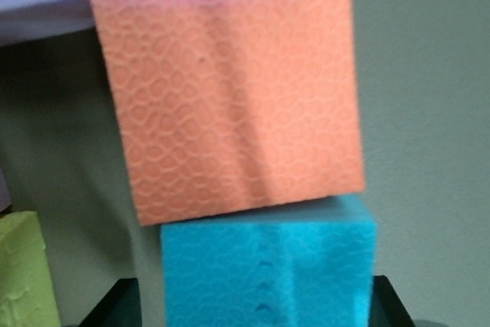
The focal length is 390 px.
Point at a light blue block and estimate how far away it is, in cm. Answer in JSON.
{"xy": [267, 286], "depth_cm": 10.4}
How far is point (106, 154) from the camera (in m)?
0.151
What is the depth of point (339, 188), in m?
0.101
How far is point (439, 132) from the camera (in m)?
0.168
